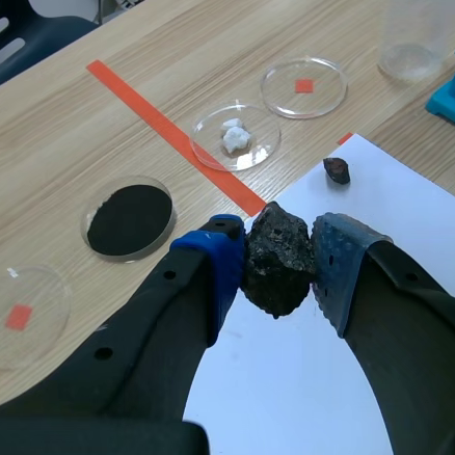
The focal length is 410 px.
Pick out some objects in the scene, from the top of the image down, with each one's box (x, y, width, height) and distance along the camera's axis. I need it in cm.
- clear petri dish: [261, 57, 87, 62]; 44.2 cm
- clear petri dish: [191, 101, 91, 70]; 42.4 cm
- white chunk: [223, 127, 28, 28]; 39.9 cm
- clear petri dish: [80, 176, 97, 87]; 37.8 cm
- black powder: [87, 185, 85, 72]; 37.8 cm

